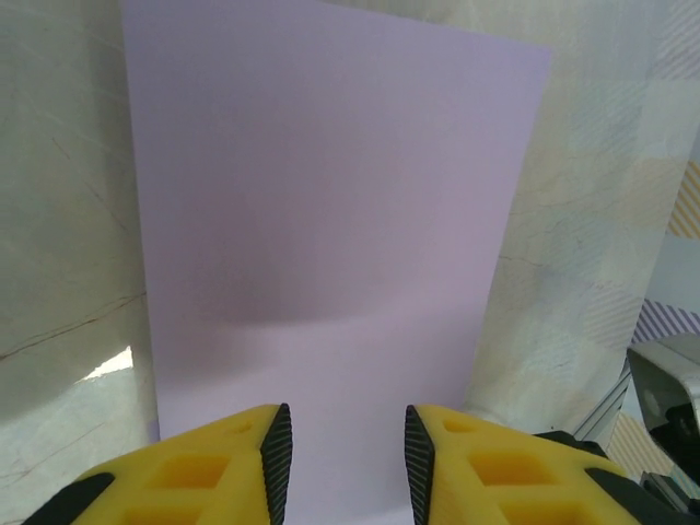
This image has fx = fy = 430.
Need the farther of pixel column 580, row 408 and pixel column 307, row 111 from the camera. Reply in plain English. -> That's pixel column 580, row 408.
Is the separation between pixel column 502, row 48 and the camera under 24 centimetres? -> Yep.
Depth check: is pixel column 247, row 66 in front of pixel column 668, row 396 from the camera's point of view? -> Yep.
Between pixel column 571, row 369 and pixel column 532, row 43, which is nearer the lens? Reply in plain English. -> Looks like pixel column 532, row 43.
